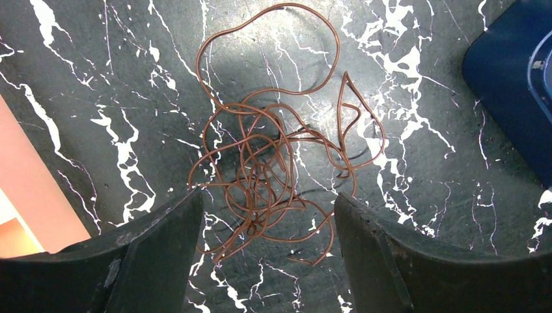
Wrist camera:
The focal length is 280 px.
Going by depth from the camera, is point 486,214 the nearer one relative to point 220,103?
Answer: No
Point 345,37 and point 486,214: distance, in centimeters?
Answer: 21.2 cm
How far is point 220,103 from point 320,55, in centimeters?
Answer: 7.9 cm
How far from the camera would you say point 320,55 is, in centimeters?
Answer: 20.0 cm
Of point 421,124 and point 235,21, is the latter farther from the camera?
Answer: No
In the actual world, point 304,267 is how far from point 421,124, in centimeters?
Answer: 16.1 cm
Check: point 304,267 nearer than 60 cm to camera?
Answer: Yes
Camera-to-point 345,37 range, in centimeters?
Answer: 19.7 cm
